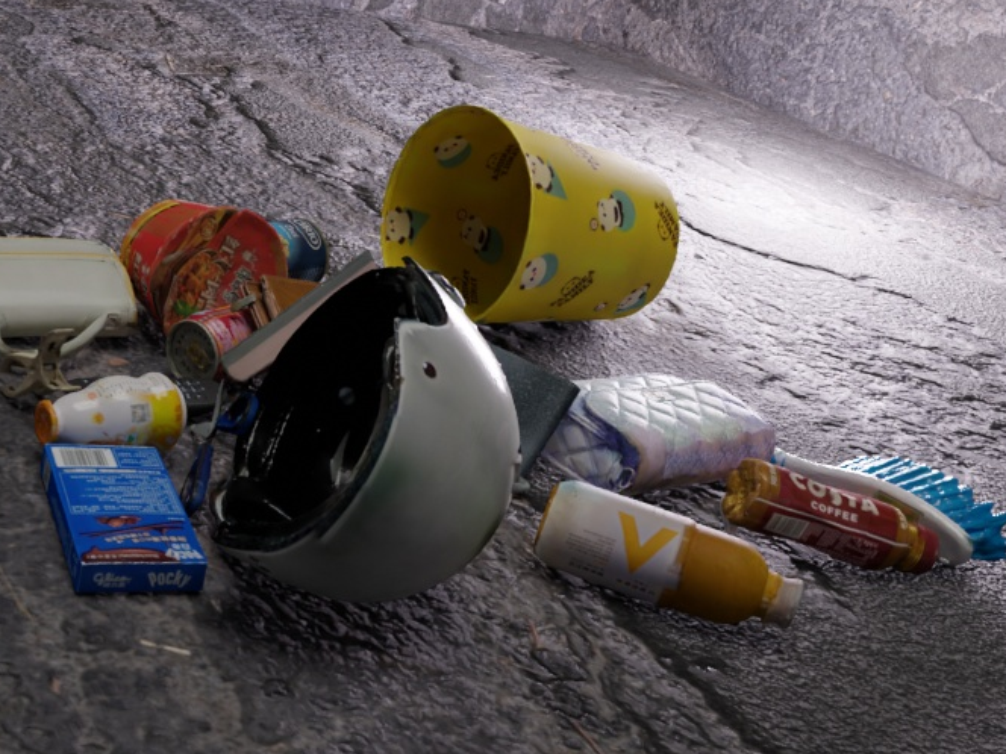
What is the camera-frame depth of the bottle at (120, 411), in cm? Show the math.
Opposite edges: (36, 404), (188, 413)
Real size parallel to the image plane: about 11.3 cm
Apparent size = sqrt((188 - 36)^2 + (413 - 404)^2) = 152 px
Focal length: about 1390 px
Distance from the camera = focal length * real size / apparent size = 1390 * 11.3 / 152 = 103.3 cm
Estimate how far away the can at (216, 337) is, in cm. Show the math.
Opposite edges: (165, 354), (259, 325)
Real size parallel to the image plane: about 8.5 cm
Apparent size = sqrt((259 - 165)^2 + (354 - 325)^2) = 98 px
Distance from the camera = focal length * real size / apparent size = 1390 * 8.5 / 98 = 120.6 cm
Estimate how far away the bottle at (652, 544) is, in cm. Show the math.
Opposite edges: (541, 517), (797, 606)
Real size parallel to the image plane: about 19.8 cm
Apparent size = sqrt((797 - 541)^2 + (606 - 517)^2) = 271 px
Distance from the camera = focal length * real size / apparent size = 1390 * 19.8 / 271 = 101.6 cm
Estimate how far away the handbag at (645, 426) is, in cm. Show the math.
Opposite edges: (543, 450), (775, 450)
Real size parallel to the image plane: about 20.4 cm
Apparent size = 775 - 543 = 232 px
Distance from the camera = focal length * real size / apparent size = 1390 * 20.4 / 232 = 122.2 cm
